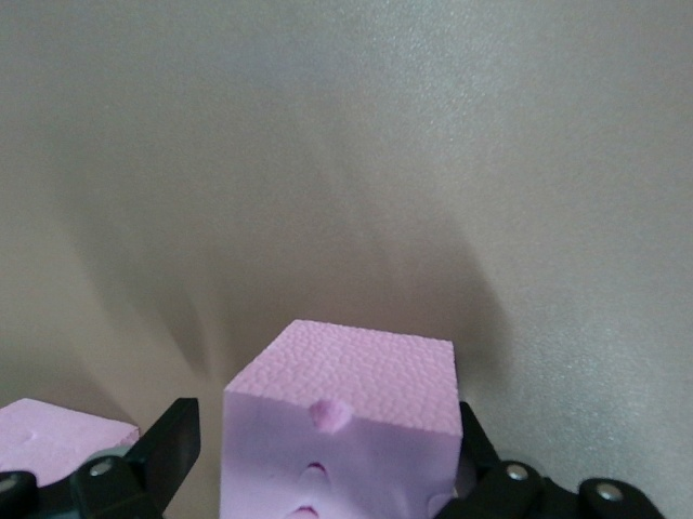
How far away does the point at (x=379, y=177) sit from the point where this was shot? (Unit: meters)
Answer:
0.150
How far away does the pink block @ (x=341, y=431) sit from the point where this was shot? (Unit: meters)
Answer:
0.103
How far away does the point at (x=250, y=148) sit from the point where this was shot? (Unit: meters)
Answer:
0.157
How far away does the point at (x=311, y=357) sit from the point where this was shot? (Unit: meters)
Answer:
0.130
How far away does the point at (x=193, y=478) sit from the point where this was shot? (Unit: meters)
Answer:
0.186
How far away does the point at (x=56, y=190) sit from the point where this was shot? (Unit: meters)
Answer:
0.177
